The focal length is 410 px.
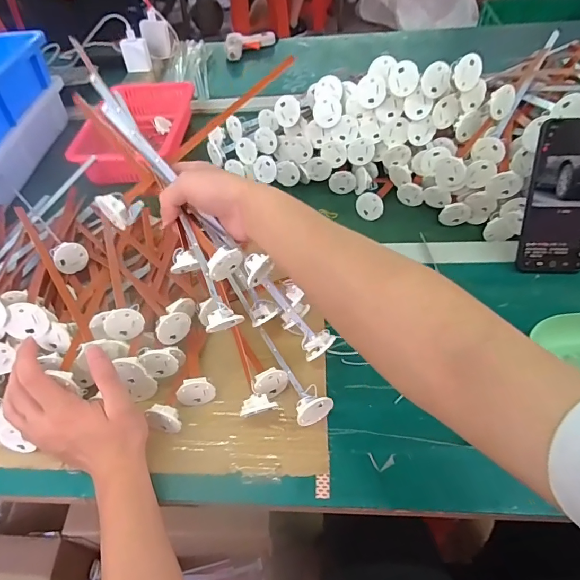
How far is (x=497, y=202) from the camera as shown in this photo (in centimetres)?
57.3

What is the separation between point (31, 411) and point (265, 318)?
238 mm

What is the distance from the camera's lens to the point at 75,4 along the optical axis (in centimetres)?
158.1

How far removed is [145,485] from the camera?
343 millimetres

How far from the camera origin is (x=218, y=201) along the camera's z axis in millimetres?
396

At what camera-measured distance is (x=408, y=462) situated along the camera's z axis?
37.4cm

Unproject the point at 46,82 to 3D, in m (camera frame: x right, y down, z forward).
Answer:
(-0.443, -0.366, 0.774)

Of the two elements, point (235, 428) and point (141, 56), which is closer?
point (235, 428)

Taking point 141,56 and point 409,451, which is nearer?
point 409,451

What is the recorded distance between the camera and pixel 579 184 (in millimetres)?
503

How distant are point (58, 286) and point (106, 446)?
0.673 ft

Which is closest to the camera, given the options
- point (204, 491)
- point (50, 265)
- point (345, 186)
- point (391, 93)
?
point (204, 491)

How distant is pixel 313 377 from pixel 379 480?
12.0 cm

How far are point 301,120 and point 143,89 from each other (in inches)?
15.31

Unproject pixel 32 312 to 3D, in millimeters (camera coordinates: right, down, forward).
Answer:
(-239, 22, 369)

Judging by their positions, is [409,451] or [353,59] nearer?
[409,451]

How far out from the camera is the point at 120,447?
0.340 m

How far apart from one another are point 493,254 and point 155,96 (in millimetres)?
675

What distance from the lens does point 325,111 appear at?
61.1 cm

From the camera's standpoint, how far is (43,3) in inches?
61.35

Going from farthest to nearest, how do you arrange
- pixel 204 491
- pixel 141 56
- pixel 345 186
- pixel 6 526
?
pixel 141 56 > pixel 6 526 > pixel 345 186 > pixel 204 491

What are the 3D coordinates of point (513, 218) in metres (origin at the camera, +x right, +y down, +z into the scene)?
(0.271, -0.082, 0.541)

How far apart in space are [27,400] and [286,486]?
0.241m
